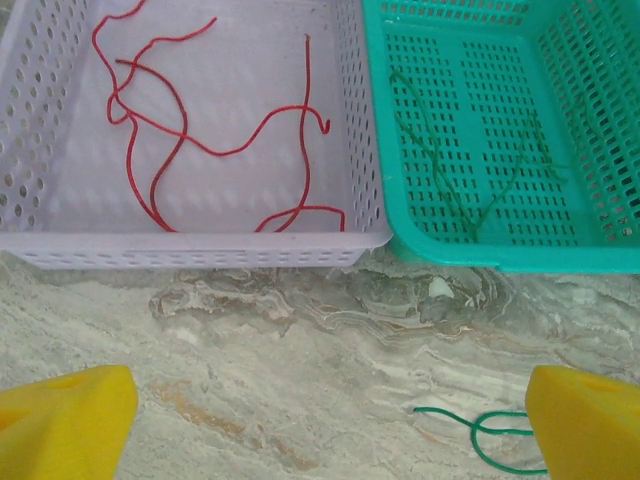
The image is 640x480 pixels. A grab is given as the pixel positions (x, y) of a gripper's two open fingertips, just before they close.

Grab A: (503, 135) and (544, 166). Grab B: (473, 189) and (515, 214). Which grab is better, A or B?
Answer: B

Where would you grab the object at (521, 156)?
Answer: [[494, 172], [525, 192]]

